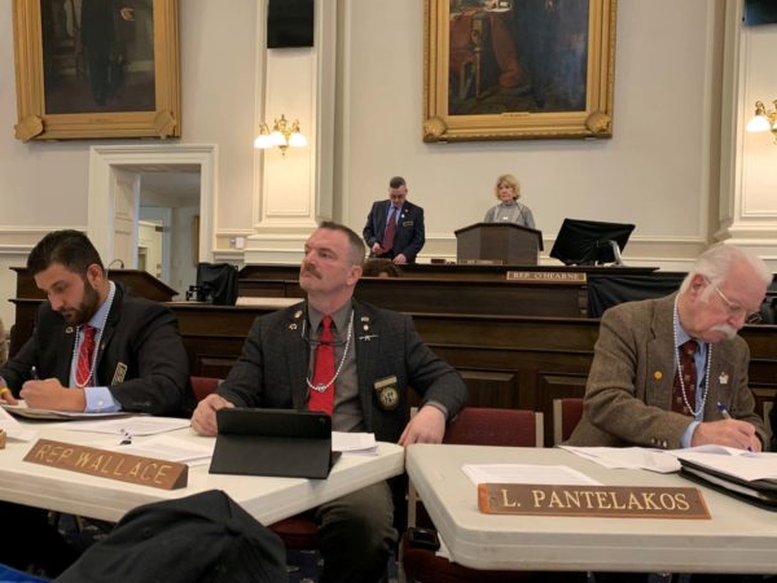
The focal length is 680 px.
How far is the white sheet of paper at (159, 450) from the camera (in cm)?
146.2
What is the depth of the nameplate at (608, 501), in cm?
107.6
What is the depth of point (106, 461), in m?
1.248
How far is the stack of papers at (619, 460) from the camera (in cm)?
154.8
